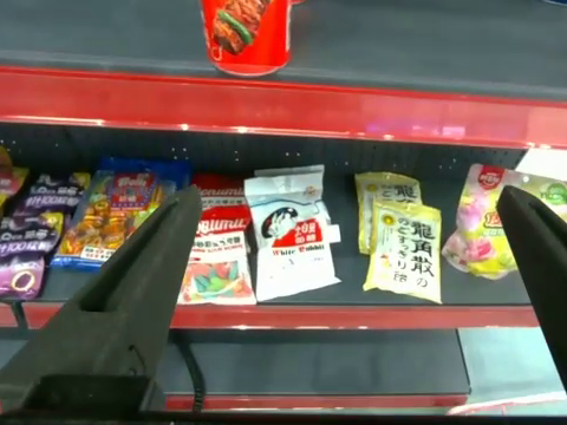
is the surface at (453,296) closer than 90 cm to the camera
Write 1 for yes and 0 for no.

1

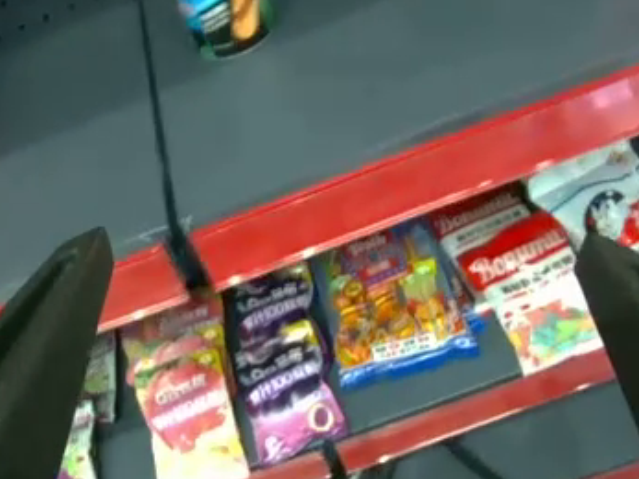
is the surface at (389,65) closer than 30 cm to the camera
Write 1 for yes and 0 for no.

0

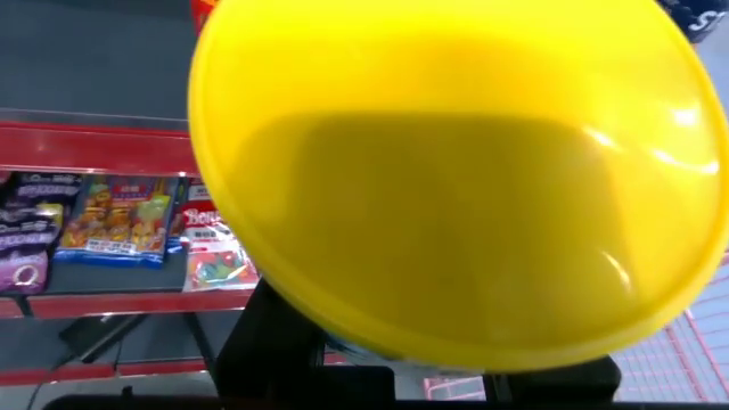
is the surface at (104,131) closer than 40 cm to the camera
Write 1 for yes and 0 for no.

1

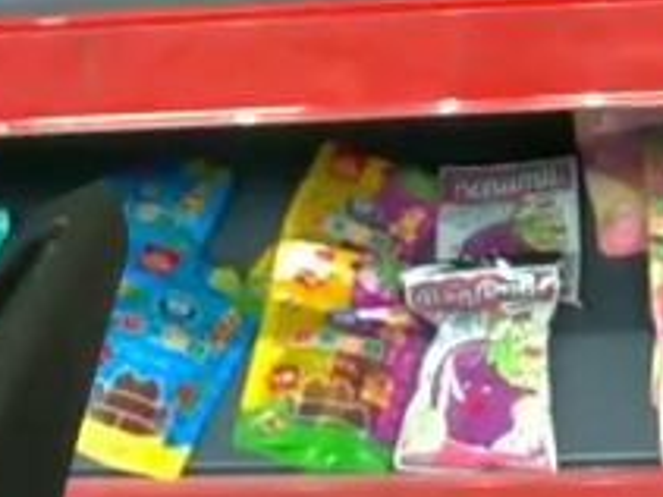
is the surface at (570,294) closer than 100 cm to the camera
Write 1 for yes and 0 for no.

1

